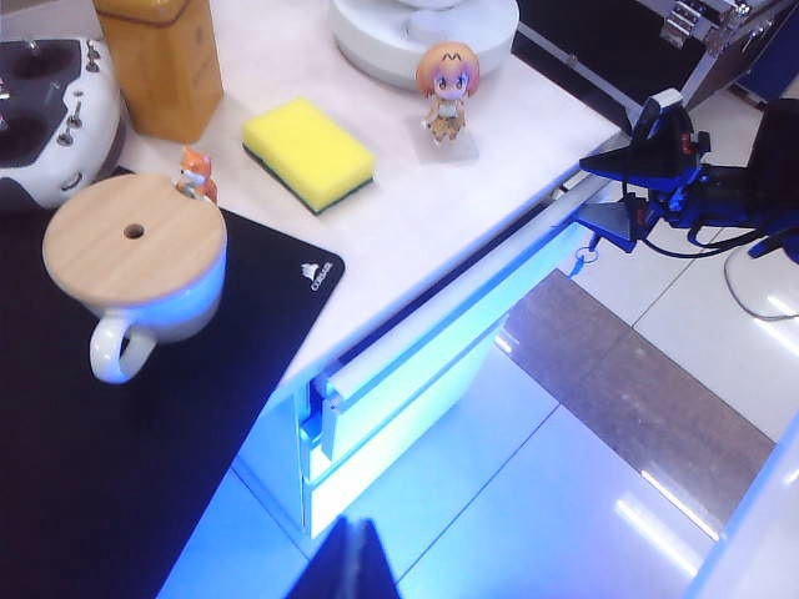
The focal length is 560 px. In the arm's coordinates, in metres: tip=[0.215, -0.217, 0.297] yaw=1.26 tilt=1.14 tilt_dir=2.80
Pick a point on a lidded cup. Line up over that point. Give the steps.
Lidded cup: at (135, 256)
Going straight down, the gripper lands: below the image
Error right in the image ≈ -0.145 m
Error up in the image ≈ 0.195 m
Image right, in the arm's axes = (cos(yaw), sin(yaw)) = (cos(1.26), sin(1.26)) = (0.306, 0.952)
Image up, in the arm's axes = (-sin(yaw), cos(yaw)) = (-0.952, 0.306)
Move = error right * image right + error up * image up = -0.145 * (0.306, 0.952) + 0.195 * (-0.952, 0.306) = (-0.230, -0.078) m
New position = tip + move = (0.215, -0.217) + (-0.230, -0.078) = (-0.015, -0.295) m
Length of the move = sqrt((-0.230)^2 + (-0.078)^2) = 0.243 m
Lined up to begin with (within 0.02 m)? 0.243 >= 0.02, so no
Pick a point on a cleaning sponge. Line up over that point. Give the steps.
Cleaning sponge: at (308, 152)
Going straight down, the gripper lands: below the image
Error right in the image ≈ -0.064 m
Error up in the image ≈ 0.361 m
Image right, in the arm's axes = (cos(yaw), sin(yaw)) = (cos(1.26), sin(1.26)) = (0.306, 0.952)
Image up, in the arm's axes = (-sin(yaw), cos(yaw)) = (-0.952, 0.306)
Move = error right * image right + error up * image up = -0.064 * (0.306, 0.952) + 0.361 * (-0.952, 0.306) = (-0.363, 0.050) m
New position = tip + move = (0.215, -0.217) + (-0.363, 0.050) = (-0.148, -0.167) m
Length of the move = sqrt((-0.363)^2 + 0.050^2) = 0.366 m
Lined up to begin with (within 0.02 m)? 0.366 >= 0.02, so no
